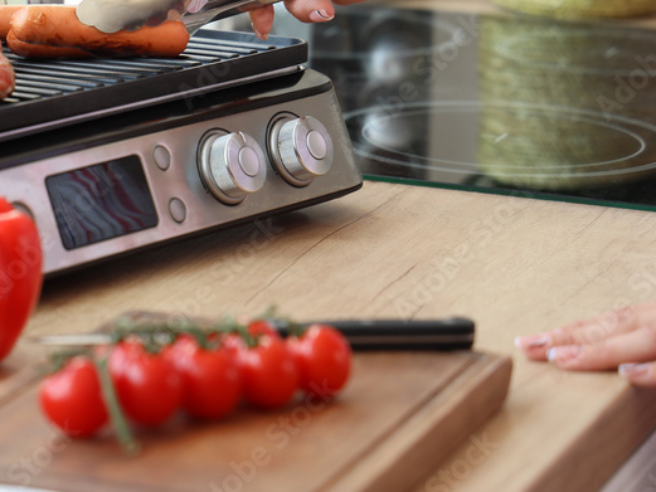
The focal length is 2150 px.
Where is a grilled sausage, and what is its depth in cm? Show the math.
Location: (92, 38)
Endpoints: (9, 23), (186, 45)
Span in pixels = √((186 − 9)² + (45 − 23)²) = 178 px
Real span ≈ 9.6 cm
Depth = focal length × real span ÷ span in pixels = 2150 × 9.6 ÷ 178 = 116.0 cm
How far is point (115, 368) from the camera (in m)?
0.87
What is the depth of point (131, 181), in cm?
107.4
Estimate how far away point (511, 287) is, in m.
1.08
